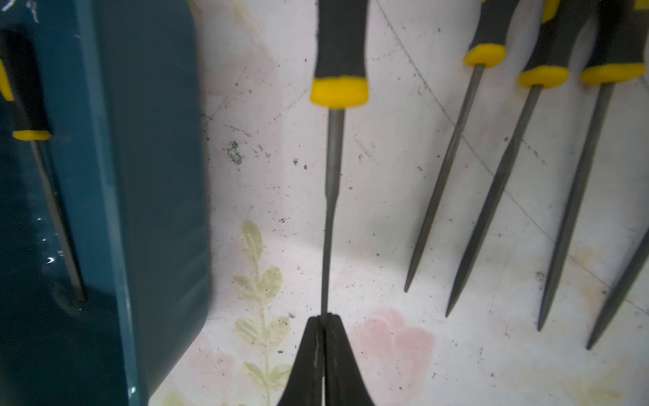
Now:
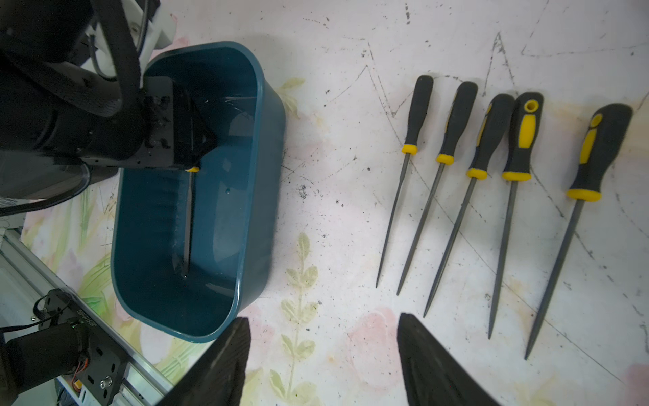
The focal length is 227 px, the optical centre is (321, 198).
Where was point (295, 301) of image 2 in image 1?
[255, 319]
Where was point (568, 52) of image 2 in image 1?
out of view
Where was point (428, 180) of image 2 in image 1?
[449, 102]
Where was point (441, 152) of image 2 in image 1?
[479, 42]
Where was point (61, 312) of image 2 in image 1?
out of view
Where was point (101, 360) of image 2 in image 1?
out of view
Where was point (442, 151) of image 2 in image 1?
[480, 41]
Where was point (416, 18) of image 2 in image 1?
out of view
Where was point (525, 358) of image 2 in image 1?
[588, 348]
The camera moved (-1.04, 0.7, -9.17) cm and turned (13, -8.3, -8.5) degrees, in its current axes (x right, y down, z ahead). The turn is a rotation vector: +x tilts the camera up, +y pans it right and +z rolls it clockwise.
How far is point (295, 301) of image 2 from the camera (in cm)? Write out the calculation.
Same point in image 1: (255, 319)
Lens distortion: small, but non-square pixels can throw off triangulation
Estimated depth ≈ 23.5 cm
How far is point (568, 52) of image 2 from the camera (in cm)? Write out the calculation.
Same point in image 1: out of view, so can't triangulate
Estimated depth ≈ 17.3 cm
